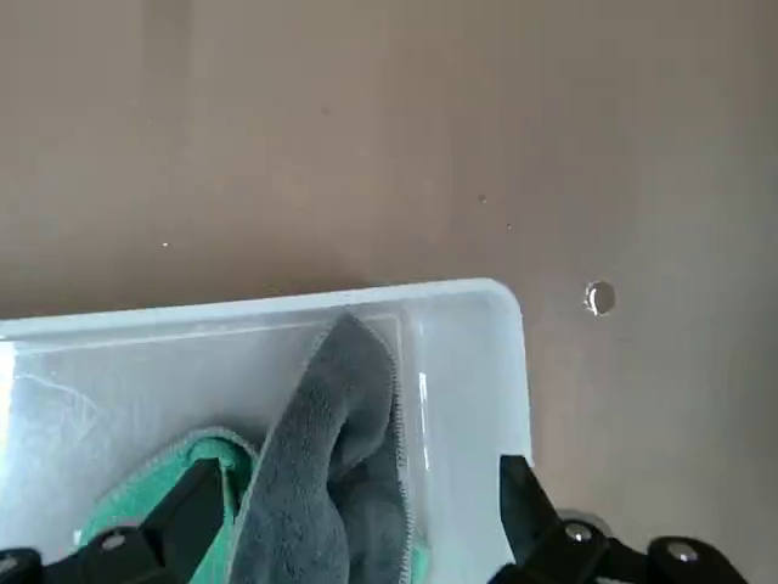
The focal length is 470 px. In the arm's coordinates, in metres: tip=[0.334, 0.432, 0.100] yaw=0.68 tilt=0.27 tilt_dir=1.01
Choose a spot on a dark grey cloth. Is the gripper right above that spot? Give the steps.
Dark grey cloth: at (334, 450)
Where the gripper would land: (341, 416)
Error right in the image ~ -0.002 m
Error up in the image ~ -0.018 m
Image right, in the arm's axes = (cos(yaw), sin(yaw)) = (cos(0.68), sin(0.68)) = (0.778, 0.629)
Image up, in the arm's axes = (-sin(yaw), cos(yaw)) = (-0.629, 0.778)
Move = error right * image right + error up * image up = -0.002 * (0.778, 0.629) + (-0.018) * (-0.629, 0.778) = (0.010, -0.015) m
New position = tip + move = (0.334, 0.432) + (0.010, -0.015) = (0.344, 0.417) m
Length of the move = sqrt(0.010**2 + (-0.015)**2) = 0.018 m
Lined up (within 0.02 m)? 0.018 < 0.02, so yes
